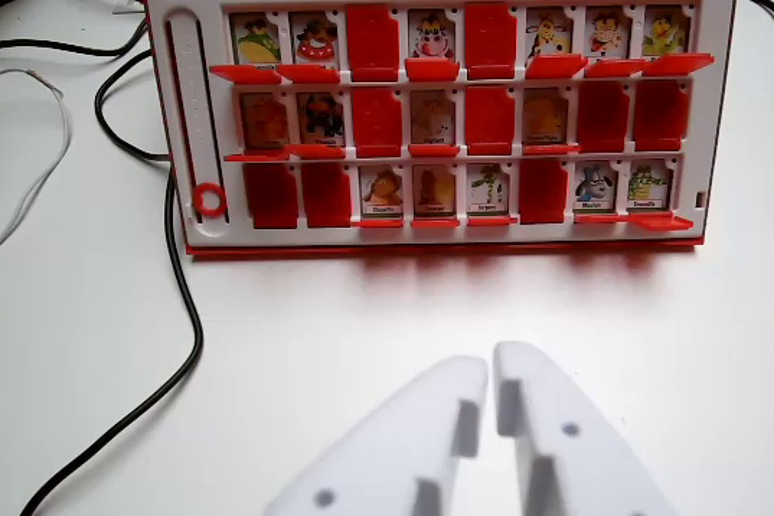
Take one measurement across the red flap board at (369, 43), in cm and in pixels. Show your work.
Physical span ≈ 2.7 cm
Edges: (348, 43), (398, 43)
Span in pixels = 398 − 348 = 50 px
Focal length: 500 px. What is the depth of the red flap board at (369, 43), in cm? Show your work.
Depth = focal length × physical span / span in pixels = 500 × 2.7 / 50 = 27.0 cm
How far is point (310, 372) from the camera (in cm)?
26.8
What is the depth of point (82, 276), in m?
0.30
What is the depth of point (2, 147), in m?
0.36
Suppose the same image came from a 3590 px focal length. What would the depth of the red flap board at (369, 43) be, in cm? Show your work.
Depth = focal length × physical span / span in pixels = 3590 × 2.7 / 50 = 193.9 cm
